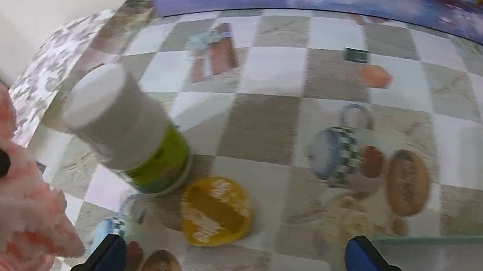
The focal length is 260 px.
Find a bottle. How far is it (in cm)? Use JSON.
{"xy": [132, 136], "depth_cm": 14.5}
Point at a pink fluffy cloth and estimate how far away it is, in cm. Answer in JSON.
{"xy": [11, 225], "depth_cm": 10.9}
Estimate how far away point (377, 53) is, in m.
0.224
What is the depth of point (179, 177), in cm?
19.6
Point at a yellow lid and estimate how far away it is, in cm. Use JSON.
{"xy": [216, 206], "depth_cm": 17.7}
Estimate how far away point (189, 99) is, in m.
0.253
